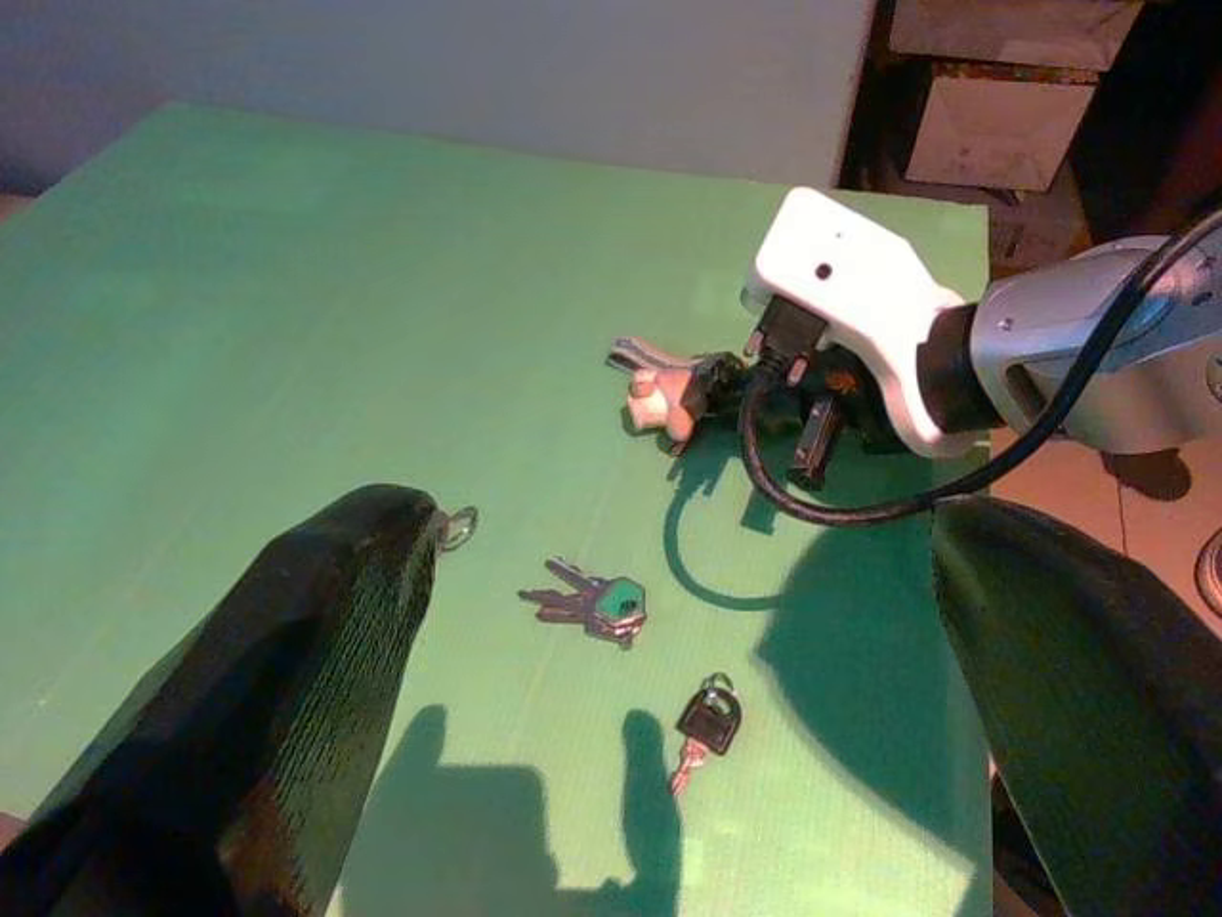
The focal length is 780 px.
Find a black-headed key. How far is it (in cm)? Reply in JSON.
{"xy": [705, 723], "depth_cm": 28.9}
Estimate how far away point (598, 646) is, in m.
0.31
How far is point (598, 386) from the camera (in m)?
0.39
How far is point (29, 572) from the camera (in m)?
0.33
